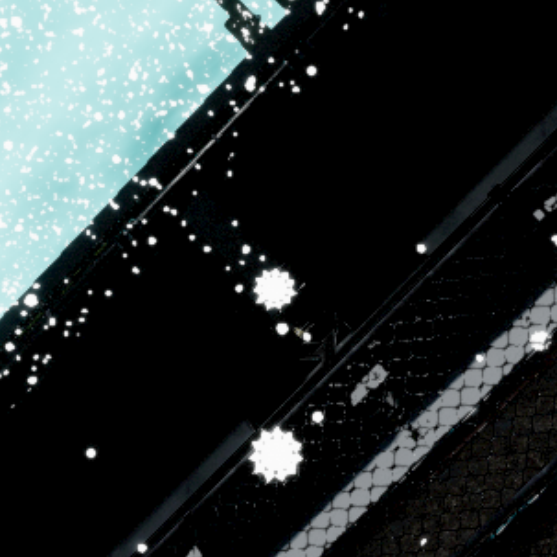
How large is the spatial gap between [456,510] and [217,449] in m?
3.94

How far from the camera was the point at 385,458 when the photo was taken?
7.55m

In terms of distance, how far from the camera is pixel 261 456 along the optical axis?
159 centimetres

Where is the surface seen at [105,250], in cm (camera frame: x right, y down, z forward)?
(-706, -97, 2522)

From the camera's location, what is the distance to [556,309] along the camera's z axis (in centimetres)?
698

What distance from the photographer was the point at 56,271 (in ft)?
84.6

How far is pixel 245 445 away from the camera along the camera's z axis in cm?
794

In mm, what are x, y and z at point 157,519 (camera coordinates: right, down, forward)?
(-1676, 3416, 8165)

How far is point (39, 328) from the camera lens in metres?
25.3

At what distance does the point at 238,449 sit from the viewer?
798 centimetres

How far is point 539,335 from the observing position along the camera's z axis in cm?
461

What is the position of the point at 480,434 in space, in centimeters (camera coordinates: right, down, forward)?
(210, 164, 582)

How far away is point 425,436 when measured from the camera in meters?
7.17
